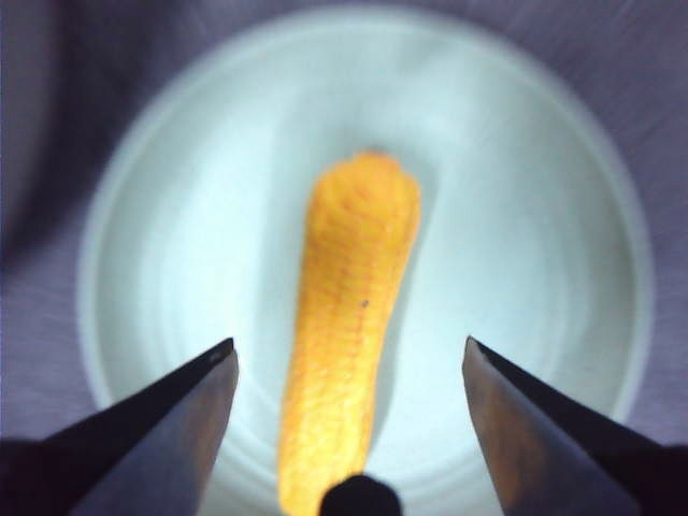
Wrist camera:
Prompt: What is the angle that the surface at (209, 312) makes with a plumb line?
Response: 87 deg

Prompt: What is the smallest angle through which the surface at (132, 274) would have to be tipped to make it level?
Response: 44 deg

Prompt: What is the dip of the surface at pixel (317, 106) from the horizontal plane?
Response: 30 deg

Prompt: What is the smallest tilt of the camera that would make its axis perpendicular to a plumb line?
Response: 85 deg

